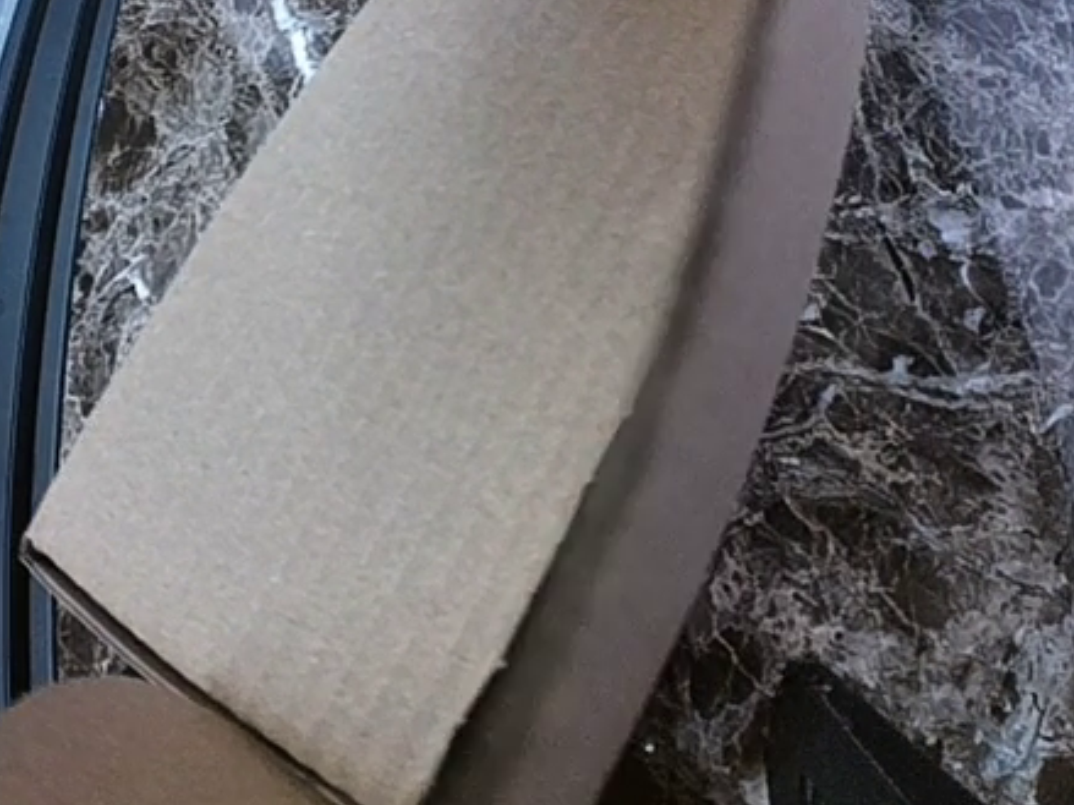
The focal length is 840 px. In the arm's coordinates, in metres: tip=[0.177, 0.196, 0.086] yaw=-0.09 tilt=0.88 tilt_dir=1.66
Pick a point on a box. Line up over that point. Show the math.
Box: at (390, 500)
Where the gripper would land: (481, 713)
Offset right in the image ≈ -0.004 m
Offset up in the image ≈ 0.023 m
Image right, in the arm's axes = (cos(yaw), sin(yaw)) = (cos(-0.09), sin(-0.09)) = (0.996, -0.090)
Image up, in the arm's axes = (-sin(yaw), cos(yaw)) = (0.090, 0.996)
Move = offset right × image right + offset up × image up = -0.004 × (0.996, -0.090) + 0.023 × (0.090, 0.996) = (-0.002, 0.023) m
Goal = tip + move = (0.177, 0.196) + (-0.002, 0.023) = (0.175, 0.219) m
Length of the move = √((-0.002)² + 0.023²) = 0.023 m
Already lined up (within 0.02 m)? 0.023 ≥ 0.02, so no
